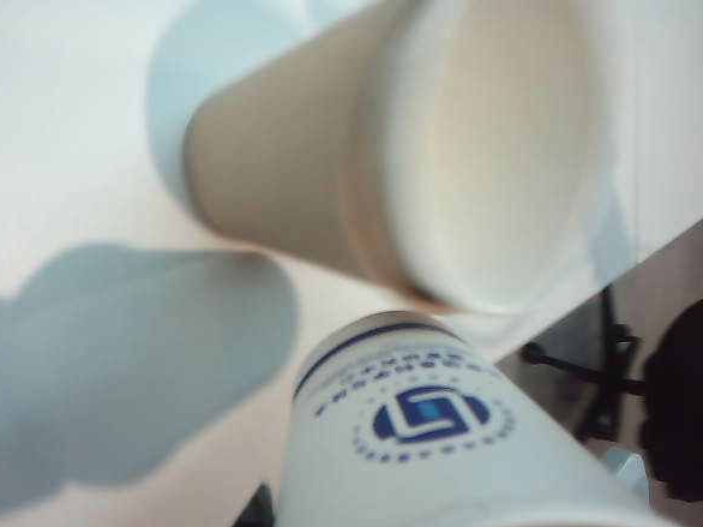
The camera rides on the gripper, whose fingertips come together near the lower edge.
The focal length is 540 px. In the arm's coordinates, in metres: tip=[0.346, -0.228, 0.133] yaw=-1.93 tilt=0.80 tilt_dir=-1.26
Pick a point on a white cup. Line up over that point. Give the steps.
White cup: at (427, 468)
Spot straight below the gripper: (99, 391)
Offset right in the picture ≈ 0.008 m
Offset up in the picture ≈ 0.014 m, ignoring height (the point only appears below the landing spot because of the viewpoint)
Picture right, in the arm's axes = (cos(yaw), sin(yaw)) = (cos(-1.93), sin(-1.93)) = (-0.352, -0.936)
Picture up, in the arm's axes = (-sin(yaw), cos(yaw)) = (0.936, -0.352)
Move = offset right * picture right + offset up * picture up = 0.008 * (-0.352, -0.936) + 0.014 * (0.936, -0.352) = (0.010, -0.012) m
Target = tip + move = (0.346, -0.228) + (0.010, -0.012) = (0.356, -0.240) m
Length of the move = sqrt(0.010^2 + (-0.012)^2) = 0.016 m
Lined up before the move (within 0.02 m)? 0.016 < 0.02, so yes
